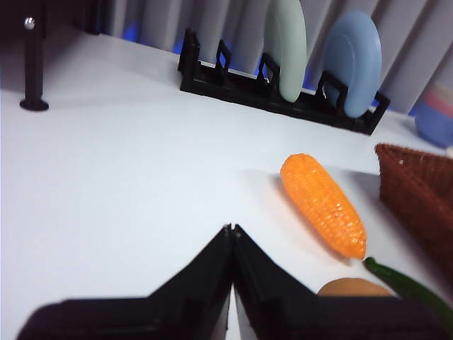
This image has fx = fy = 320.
Which fits the blank to make this false, closer to or farther from: 'the tan potato is ___ the camera than the corn'?
(A) farther from
(B) closer to
=> (A)
If this photo were printed and then turned round through a full circle, which side would the corn be on, left or right?
(A) left
(B) right
=> (B)
To stretch a string straight from the camera to one object, which needs the longer string, the tan potato or the corn?
(A) the corn
(B) the tan potato
=> (A)
